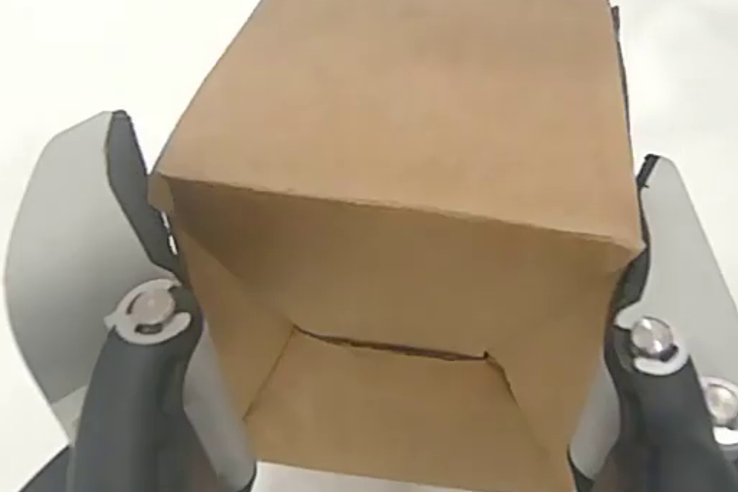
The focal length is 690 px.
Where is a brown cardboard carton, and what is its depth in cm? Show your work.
Position in the image: (394, 186)
Endpoints: (152, 194), (633, 256)
Size in the image = √((633 − 152)² + (256 − 194)²) = 485 px
Physical size ≈ 7.3 cm
Distance = focal length × physical size / size in the image = 690 × 7.3 / 485 = 10.4 cm
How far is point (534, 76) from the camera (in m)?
0.131
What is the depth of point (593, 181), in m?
0.108
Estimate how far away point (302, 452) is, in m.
0.141
